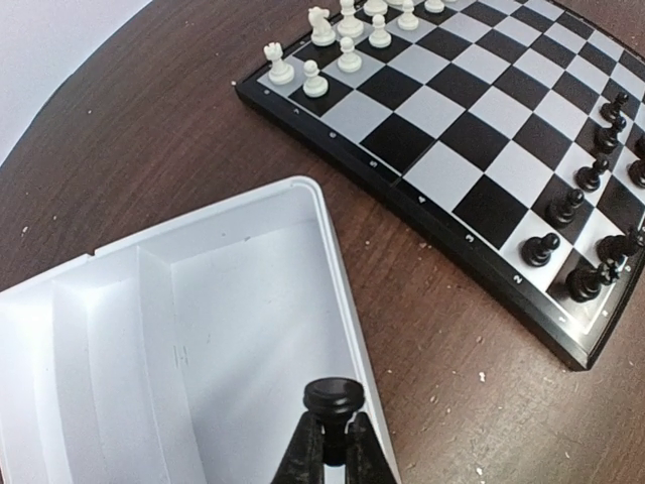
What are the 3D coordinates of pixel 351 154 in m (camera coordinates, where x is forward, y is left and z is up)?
(0.184, -0.011, 0.054)

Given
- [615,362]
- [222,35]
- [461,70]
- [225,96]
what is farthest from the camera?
[222,35]

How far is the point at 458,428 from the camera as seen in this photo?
0.146 metres

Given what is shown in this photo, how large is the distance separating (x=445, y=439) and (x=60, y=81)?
570 millimetres

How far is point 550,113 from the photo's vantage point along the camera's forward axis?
6.82 inches

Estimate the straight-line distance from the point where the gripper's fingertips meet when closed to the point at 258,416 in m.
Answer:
0.083

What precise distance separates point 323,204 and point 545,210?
0.118 meters

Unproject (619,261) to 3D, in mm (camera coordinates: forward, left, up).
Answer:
(135, -152, -5)

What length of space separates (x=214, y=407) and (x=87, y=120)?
31.0cm

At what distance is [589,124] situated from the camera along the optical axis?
6.57 inches

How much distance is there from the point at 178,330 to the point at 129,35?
1.261 ft

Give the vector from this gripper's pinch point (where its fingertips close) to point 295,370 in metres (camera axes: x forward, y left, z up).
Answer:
(0.071, 0.019, -0.007)

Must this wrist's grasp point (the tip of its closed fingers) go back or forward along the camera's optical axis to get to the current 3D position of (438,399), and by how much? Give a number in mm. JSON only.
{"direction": "forward", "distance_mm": 59}

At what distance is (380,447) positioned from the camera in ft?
0.237

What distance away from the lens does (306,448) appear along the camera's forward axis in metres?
0.072

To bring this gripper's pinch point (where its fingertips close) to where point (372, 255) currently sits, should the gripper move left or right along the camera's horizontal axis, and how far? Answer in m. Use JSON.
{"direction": "right", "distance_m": 0.021}

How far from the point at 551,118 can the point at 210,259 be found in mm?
229

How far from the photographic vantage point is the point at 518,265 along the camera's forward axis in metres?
0.150

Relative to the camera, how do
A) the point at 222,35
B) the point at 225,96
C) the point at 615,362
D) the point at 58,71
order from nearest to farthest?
1. the point at 615,362
2. the point at 225,96
3. the point at 222,35
4. the point at 58,71

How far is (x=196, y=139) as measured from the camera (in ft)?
0.751

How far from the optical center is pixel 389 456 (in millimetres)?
140

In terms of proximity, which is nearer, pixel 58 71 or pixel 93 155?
pixel 93 155

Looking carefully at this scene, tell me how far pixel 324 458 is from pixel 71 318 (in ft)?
0.651

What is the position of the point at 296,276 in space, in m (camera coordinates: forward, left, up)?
(0.180, 0.018, -0.013)

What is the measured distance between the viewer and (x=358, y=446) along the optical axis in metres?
0.073

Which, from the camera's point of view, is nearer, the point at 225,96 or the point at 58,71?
the point at 225,96

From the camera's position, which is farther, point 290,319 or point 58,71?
point 58,71
